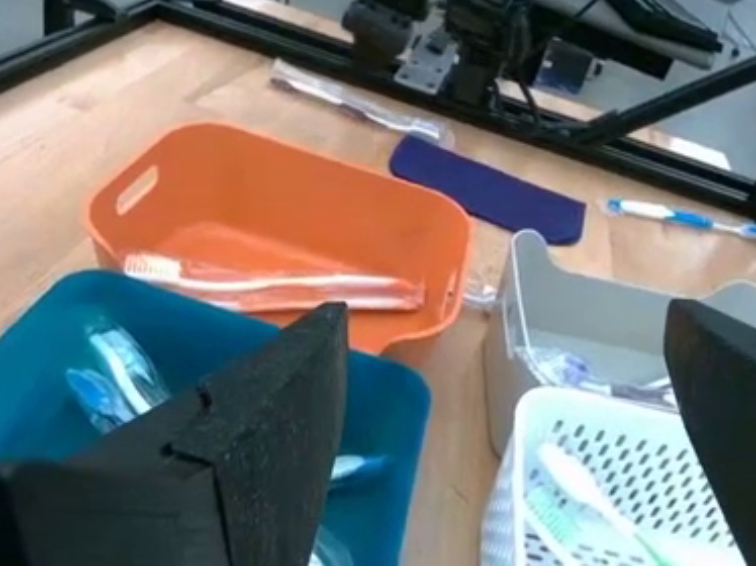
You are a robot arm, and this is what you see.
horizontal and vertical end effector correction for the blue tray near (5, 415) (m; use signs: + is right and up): -0.200, -0.124
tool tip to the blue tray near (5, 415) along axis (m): 0.136
